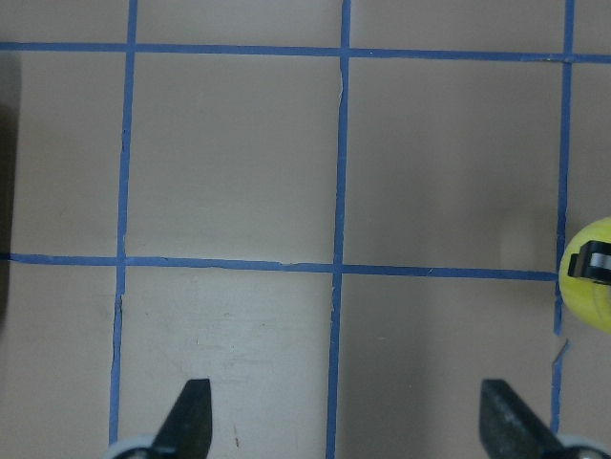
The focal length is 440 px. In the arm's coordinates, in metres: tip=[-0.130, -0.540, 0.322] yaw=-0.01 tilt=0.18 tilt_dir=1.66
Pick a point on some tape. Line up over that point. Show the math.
Tape: at (589, 277)
Where the gripper would land: (327, 302)
Gap right in the picture ≈ 0.195 m
Gap up in the picture ≈ 0.031 m
Picture right, in the arm's axes = (cos(yaw), sin(yaw)) = (cos(-0.01), sin(-0.01)) = (1.000, -0.010)
Picture up, in the arm's axes = (-sin(yaw), cos(yaw)) = (0.010, 1.000)
Move = gap right × picture right + gap up × picture up = 0.195 × (1.000, -0.010) + 0.031 × (0.010, 1.000) = (0.195, 0.029) m
Goal = tip + move = (-0.130, -0.540) + (0.195, 0.029) = (0.065, -0.511) m
Length of the move = √(0.195² + 0.029²) = 0.197 m
Lined up before moving (within 0.02 m)? 0.197 ≥ 0.02, so no
